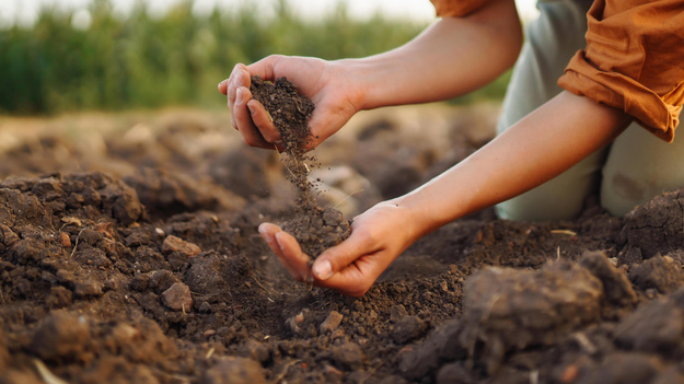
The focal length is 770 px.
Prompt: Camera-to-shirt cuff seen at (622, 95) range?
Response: 86.1 cm.

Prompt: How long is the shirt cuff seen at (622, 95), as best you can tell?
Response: 14.0 cm.

